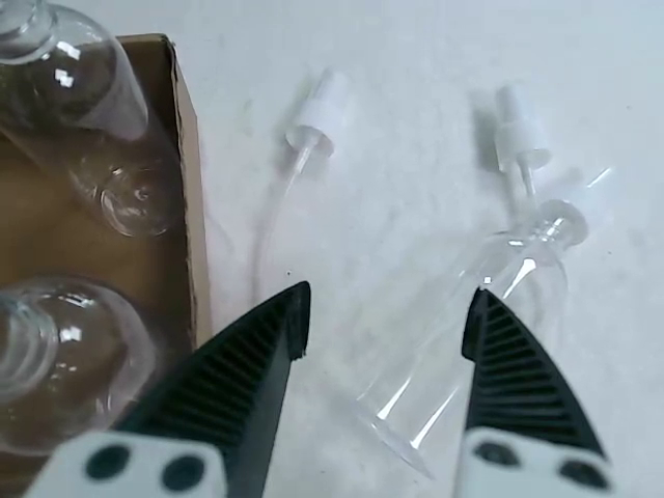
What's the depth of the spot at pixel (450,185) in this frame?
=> 24.2 cm.
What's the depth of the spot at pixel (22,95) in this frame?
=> 12.5 cm.
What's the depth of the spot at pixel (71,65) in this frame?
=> 12.7 cm.
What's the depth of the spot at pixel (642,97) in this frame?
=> 27.5 cm.
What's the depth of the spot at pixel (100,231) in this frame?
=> 21.5 cm.
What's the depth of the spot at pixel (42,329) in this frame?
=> 9.6 cm.
